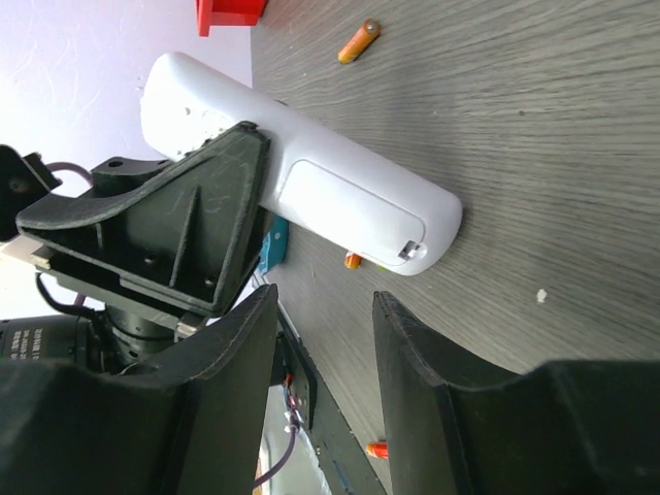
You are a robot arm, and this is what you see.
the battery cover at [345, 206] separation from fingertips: 3.7 centimeters
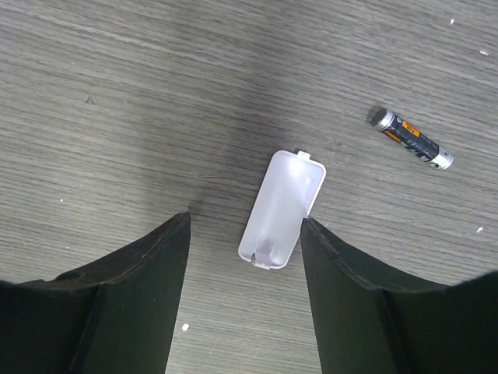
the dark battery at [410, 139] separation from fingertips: 8.6 centimeters
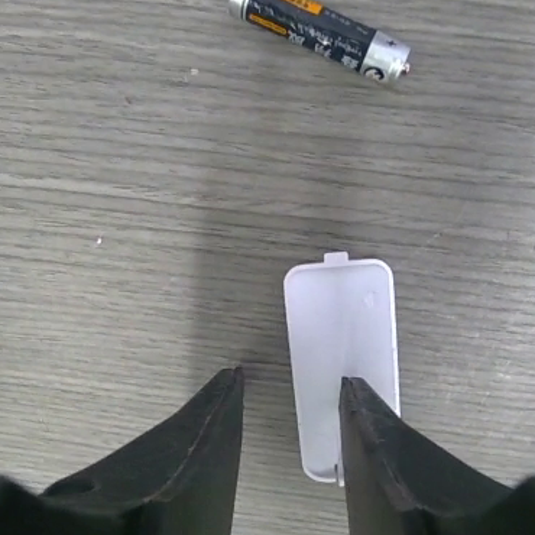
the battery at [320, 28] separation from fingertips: 8.6 centimeters
